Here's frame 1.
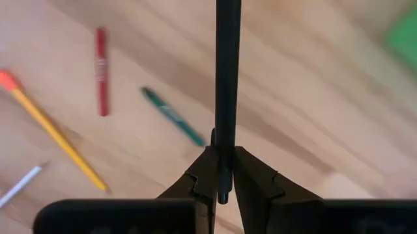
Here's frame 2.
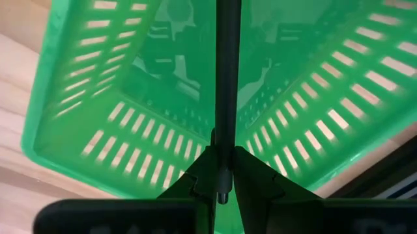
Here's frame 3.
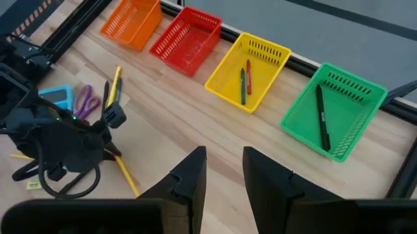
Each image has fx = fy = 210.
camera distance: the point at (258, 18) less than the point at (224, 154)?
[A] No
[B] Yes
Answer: A
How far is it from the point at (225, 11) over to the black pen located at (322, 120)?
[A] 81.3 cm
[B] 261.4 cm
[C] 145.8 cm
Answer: C
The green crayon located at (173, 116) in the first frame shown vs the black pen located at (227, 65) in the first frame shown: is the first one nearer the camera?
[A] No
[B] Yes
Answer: A
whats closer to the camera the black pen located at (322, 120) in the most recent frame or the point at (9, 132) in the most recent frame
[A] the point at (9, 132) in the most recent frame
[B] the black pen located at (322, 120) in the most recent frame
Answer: A
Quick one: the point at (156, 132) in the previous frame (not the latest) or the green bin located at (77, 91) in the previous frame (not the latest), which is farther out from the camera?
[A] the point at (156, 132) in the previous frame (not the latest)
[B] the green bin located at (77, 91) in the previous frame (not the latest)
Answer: A
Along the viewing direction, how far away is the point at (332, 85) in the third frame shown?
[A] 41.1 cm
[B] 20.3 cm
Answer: A
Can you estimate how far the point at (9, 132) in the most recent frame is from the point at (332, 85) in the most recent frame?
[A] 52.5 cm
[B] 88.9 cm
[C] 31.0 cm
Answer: A
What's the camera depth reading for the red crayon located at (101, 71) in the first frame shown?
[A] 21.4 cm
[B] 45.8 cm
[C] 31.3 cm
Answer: A
